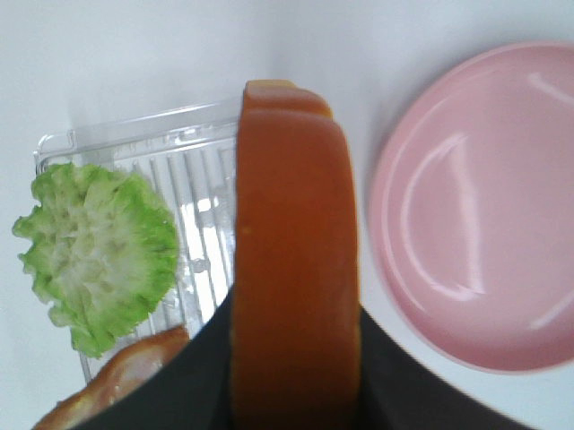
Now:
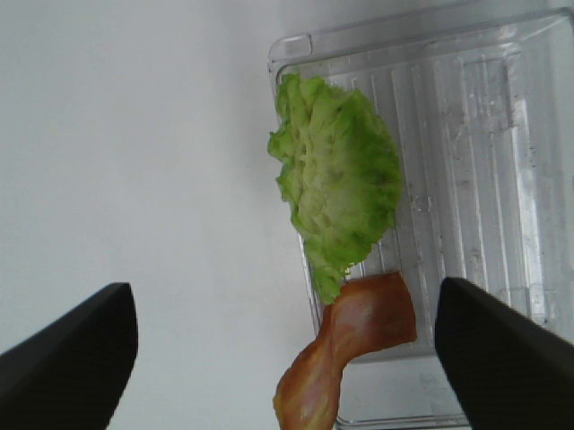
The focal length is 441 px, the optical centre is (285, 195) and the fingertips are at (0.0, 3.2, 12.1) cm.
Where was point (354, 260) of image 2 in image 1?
[139, 319]
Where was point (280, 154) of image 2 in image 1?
[31, 234]
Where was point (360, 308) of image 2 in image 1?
[149, 363]
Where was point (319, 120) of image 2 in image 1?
[97, 200]
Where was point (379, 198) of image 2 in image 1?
[160, 263]
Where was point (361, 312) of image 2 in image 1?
[151, 366]
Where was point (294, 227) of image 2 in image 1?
[36, 295]
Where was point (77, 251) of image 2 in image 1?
out of view
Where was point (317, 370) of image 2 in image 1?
[81, 417]
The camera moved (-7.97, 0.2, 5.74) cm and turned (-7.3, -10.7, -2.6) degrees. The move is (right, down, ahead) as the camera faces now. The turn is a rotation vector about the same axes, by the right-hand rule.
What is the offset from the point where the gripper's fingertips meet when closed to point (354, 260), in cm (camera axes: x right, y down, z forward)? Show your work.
Same point in image 1: (139, 319)
Lens distortion: small
Corrected for the turn = (139, 319) rotated by (7.3, 10.7, 2.6) degrees = (225, 252)
Disparity in x = 225 - 354 = -129 px
Pixels from centre = 225 - 285 = -60 px
Depth = (focal length * move right - pixels from centre * move ahead) / disparity = (441 * (-7.97) - (-60) * 5.74) / (-129) = (-3514.77 - (-344.4)) / (-129) = -3170.37 / (-129) = 24.6 cm
Right of the camera = (x - centre x) * depth / focal length = (354 - 285) * 24.6 / 441 = 3.8 cm
Down from the camera = (y - centre y) * depth / focal length = (260 - 195) * 24.6 / 441 = 3.6 cm
From the fingertips = (right, down, depth) - fingertips = (3.8, 3.6, 24.6) - (0.0, 3.2, 12.1) = (3.8, 0.4, 12.5) cm
Between the fingers? no
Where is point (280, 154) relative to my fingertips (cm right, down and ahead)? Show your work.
Same point in image 1: (31, 234)
Lens distortion: small
Corrected for the turn = (31, 234) rotated by (7.3, 10.7, 2.6) degrees = (131, 168)
Disparity in x = 131 - 280 = -149 px
Pixels from centre = 131 - 285 = -154 px
Depth = (focal length * move right - pixels from centre * move ahead) / disparity = (441 * (-7.97) - (-154) * 5.74) / (-149) = (-3514.77 - (-883.96)) / (-149) = -2630.81 / (-149) = 17.7 cm
Right of the camera = (x - centre x) * depth / focal length = (280 - 285) * 17.7 / 441 = -0.2 cm
Down from the camera = (y - centre y) * depth / focal length = (154 - 195) * 17.7 / 441 = -1.6 cm
From the fingertips = (right, down, depth) - fingertips = (-0.2, -1.6, 17.7) - (0.0, 3.2, 12.1) = (-0.2, -4.8, 5.6) cm
Between the fingers? no
